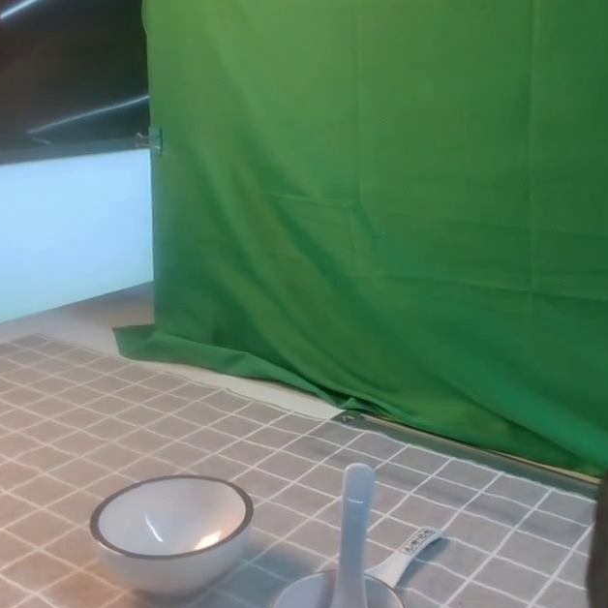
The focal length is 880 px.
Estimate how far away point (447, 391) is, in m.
0.869
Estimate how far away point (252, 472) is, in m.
0.795
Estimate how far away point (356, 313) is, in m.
0.917
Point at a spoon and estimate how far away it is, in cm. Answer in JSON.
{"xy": [355, 501], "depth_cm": 49.3}
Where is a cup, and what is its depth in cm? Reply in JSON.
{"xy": [304, 599], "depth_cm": 53.0}
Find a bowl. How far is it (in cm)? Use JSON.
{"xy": [170, 525], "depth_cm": 66.0}
